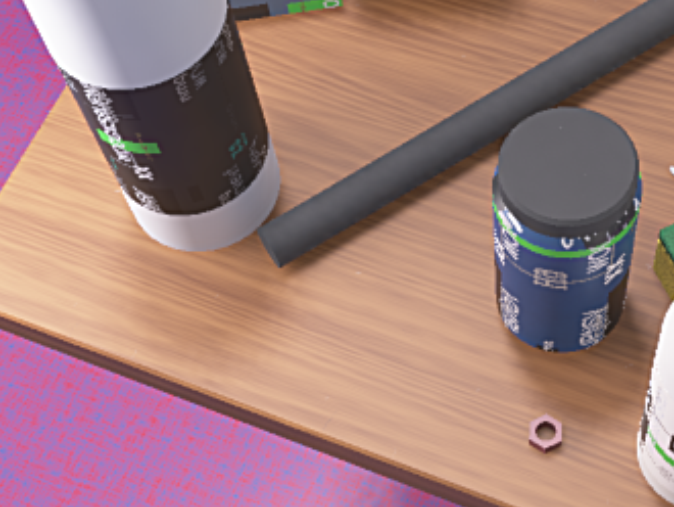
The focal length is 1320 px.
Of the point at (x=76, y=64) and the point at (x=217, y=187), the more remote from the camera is the point at (x=217, y=187).
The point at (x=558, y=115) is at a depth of 0.60m.
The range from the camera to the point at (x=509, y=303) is 0.66m.
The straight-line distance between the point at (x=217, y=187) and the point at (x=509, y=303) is 0.16m.
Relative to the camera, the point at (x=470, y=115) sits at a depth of 0.74m.
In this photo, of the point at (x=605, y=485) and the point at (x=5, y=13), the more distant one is the point at (x=5, y=13).
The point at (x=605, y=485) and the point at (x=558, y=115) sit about 0.19m from each other.
